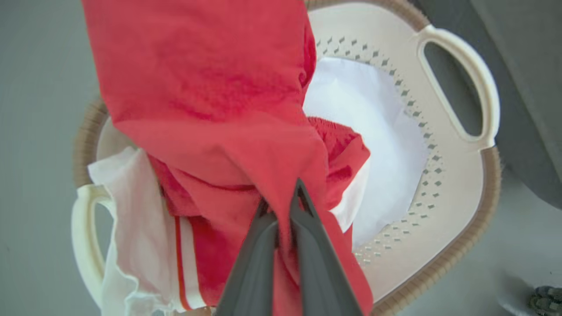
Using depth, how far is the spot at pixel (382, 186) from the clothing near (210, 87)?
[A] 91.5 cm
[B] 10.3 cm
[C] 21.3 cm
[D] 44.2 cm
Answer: [C]
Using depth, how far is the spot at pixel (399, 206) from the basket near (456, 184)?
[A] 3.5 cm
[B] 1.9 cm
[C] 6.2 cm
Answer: [C]
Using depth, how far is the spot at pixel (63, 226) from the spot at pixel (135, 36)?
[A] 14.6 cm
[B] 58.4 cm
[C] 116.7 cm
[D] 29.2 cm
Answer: [D]
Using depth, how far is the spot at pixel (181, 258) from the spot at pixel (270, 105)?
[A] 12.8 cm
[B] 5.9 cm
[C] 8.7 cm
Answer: [A]
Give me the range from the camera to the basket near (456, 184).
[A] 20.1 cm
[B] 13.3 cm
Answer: [A]
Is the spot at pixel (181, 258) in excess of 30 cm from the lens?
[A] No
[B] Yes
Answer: [A]
